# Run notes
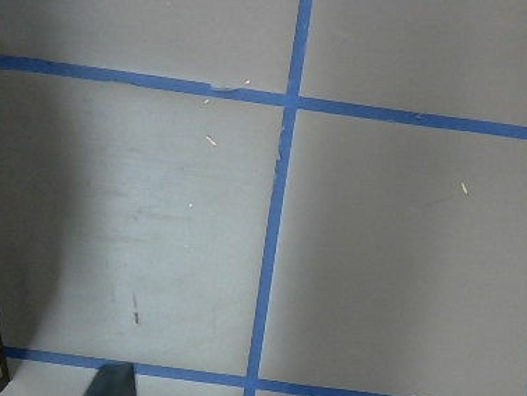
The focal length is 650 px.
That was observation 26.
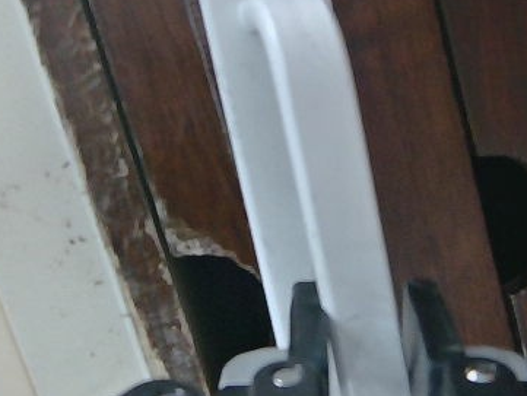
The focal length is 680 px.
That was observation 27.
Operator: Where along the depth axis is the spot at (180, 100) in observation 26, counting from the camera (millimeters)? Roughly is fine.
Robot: 506
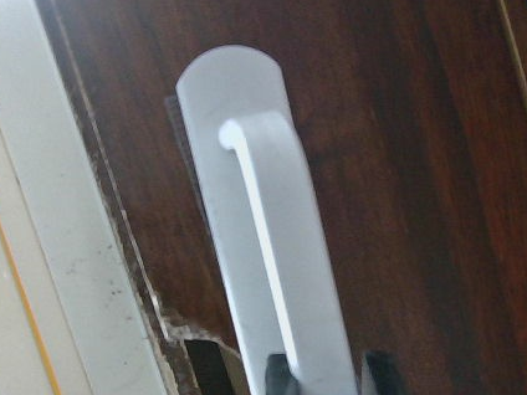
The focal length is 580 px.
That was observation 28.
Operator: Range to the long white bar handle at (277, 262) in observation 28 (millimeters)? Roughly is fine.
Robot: 130
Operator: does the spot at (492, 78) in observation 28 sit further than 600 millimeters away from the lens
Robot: No.
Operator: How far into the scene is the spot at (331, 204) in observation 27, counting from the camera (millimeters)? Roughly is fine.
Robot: 129
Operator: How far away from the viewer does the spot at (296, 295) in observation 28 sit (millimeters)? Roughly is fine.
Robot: 130
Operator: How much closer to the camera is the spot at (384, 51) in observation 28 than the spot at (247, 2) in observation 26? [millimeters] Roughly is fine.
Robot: 240
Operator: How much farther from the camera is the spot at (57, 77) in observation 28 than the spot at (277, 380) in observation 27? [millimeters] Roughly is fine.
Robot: 121
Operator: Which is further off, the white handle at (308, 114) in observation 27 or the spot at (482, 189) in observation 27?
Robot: spot at (482, 189) in observation 27
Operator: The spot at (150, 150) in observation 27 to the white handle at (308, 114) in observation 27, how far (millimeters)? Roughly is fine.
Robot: 48
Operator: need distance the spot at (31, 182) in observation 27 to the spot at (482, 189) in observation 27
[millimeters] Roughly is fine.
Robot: 110
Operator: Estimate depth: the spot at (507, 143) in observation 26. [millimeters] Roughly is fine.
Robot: 503
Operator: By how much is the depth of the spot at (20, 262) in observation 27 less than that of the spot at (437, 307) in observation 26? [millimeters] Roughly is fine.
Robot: 359
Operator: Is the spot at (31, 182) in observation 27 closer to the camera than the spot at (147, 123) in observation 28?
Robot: Yes.
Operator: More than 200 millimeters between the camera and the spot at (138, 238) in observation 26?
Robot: Yes.
